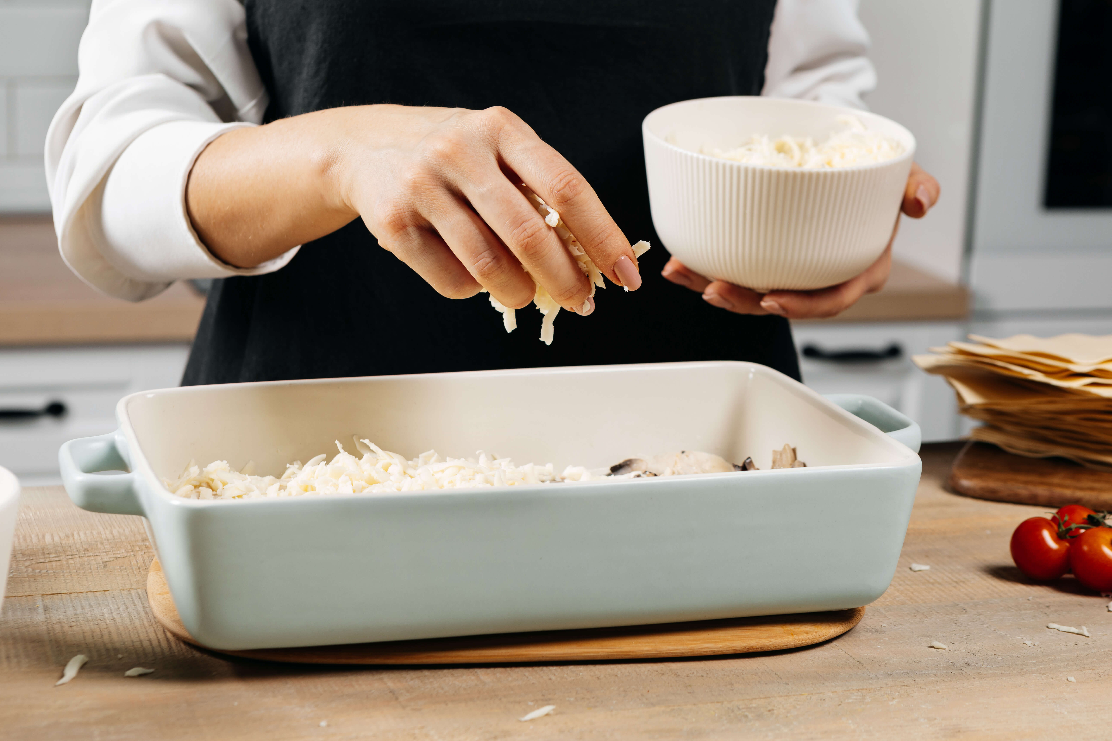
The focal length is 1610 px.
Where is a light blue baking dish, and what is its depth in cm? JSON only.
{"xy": [513, 529], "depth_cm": 63.6}
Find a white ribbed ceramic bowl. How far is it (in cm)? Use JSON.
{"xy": [768, 198], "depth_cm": 76.1}
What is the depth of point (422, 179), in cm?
63.9
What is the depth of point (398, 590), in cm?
63.9
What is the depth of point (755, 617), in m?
0.69
